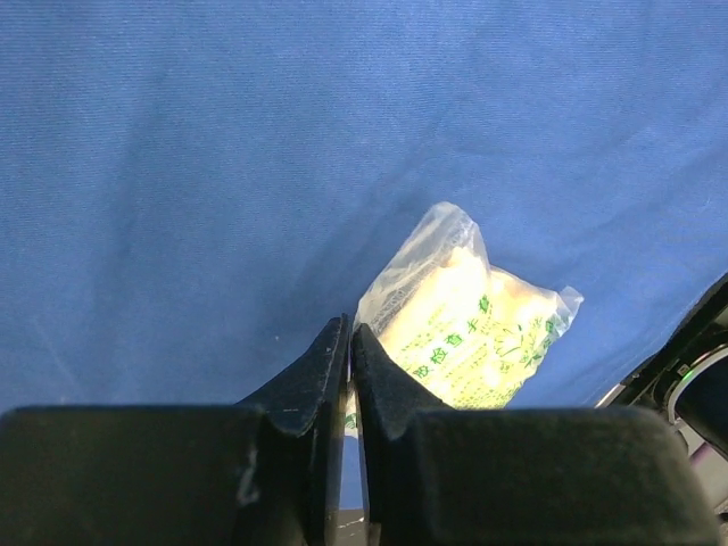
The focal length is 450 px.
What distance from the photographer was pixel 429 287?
14.8cm

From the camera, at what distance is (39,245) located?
126 mm

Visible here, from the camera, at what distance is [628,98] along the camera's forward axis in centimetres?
15.5

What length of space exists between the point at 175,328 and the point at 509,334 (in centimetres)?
11.9

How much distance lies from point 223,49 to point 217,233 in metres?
0.053

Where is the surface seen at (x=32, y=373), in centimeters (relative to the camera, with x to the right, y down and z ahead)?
(-10.8, 3.3, 14.8)

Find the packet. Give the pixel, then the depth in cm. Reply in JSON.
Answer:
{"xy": [477, 330], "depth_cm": 15.8}

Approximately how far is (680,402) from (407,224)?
0.239 meters

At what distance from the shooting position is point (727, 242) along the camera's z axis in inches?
8.47

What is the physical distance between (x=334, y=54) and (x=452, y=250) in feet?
0.229

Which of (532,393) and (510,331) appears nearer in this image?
(510,331)

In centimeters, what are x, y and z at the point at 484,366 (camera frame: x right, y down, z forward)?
(4.8, 3.4, 16.5)

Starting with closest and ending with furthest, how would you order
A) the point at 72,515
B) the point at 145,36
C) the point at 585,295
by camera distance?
1. the point at 72,515
2. the point at 145,36
3. the point at 585,295

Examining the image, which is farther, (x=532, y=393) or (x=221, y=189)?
(x=532, y=393)

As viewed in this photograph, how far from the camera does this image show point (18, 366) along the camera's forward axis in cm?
14.5

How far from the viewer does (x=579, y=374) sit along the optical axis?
244 mm

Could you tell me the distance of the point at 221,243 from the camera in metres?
0.141

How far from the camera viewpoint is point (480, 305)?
15.4 centimetres
